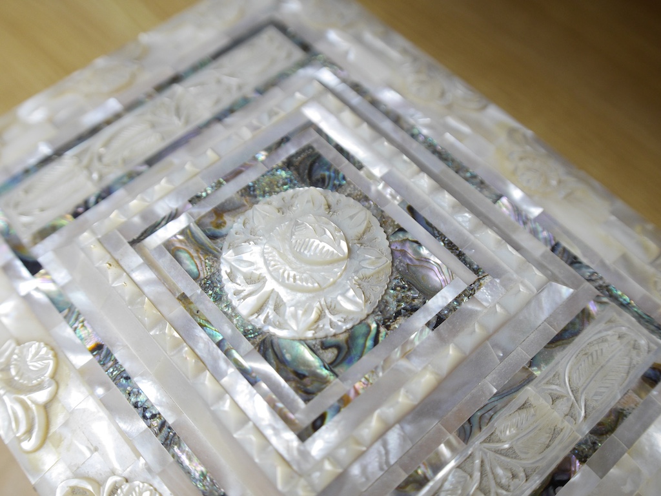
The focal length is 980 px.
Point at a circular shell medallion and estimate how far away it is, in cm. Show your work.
Position in the image: (306, 263)
Edge pixels: (223, 274), (389, 254)
Size in the image = √((389 - 223)² + (274 - 254)²) = 167 px
Real size ≈ 4.5 cm
Distance = focal length · real size / size in the image = 980 · 4.5 / 167 = 26.4 cm
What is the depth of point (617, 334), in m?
0.259
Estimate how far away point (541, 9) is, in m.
0.329
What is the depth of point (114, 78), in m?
0.301
